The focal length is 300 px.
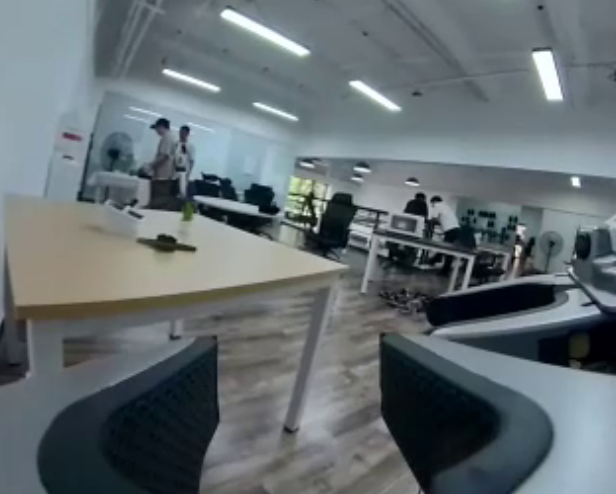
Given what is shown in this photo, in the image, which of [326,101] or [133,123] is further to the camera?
[326,101]

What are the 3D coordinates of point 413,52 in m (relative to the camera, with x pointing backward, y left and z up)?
(-4.003, -1.751, 3.089)

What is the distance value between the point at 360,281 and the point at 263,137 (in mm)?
3237

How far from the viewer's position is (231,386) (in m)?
1.49

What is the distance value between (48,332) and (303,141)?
18.515ft

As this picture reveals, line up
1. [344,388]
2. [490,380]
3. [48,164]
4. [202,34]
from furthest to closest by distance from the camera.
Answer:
1. [202,34]
2. [48,164]
3. [344,388]
4. [490,380]

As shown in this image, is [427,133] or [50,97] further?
[427,133]

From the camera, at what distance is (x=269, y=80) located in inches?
210.88

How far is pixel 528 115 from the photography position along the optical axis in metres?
4.41

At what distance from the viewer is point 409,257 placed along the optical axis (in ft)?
17.68

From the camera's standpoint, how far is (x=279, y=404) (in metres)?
1.44

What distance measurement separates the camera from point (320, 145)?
561.7cm

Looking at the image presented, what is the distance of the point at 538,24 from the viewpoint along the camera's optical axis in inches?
94.33

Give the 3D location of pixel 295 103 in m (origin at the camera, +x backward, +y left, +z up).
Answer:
(-5.518, 0.261, 2.872)

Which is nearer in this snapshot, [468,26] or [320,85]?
[468,26]

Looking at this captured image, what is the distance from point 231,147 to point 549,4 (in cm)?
521.6

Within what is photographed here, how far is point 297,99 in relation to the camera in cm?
551.6

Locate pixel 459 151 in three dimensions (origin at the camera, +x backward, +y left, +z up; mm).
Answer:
(-5125, -2911, 1747)

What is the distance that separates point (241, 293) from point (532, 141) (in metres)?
5.99

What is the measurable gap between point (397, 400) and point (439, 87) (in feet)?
20.70

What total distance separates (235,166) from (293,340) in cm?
395.1

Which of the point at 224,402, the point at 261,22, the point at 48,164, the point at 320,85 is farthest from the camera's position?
the point at 320,85

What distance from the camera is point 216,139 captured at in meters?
5.11
